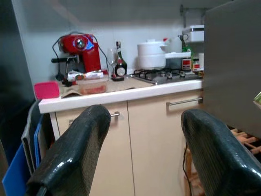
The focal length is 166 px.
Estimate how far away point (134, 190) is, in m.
0.876
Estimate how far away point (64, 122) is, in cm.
66.4
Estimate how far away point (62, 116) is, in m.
0.653
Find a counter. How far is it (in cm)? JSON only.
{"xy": [122, 94], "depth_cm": 71.3}
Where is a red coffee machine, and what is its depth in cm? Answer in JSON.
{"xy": [84, 51], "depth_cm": 94.7}
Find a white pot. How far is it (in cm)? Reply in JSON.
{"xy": [154, 56], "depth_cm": 104.7}
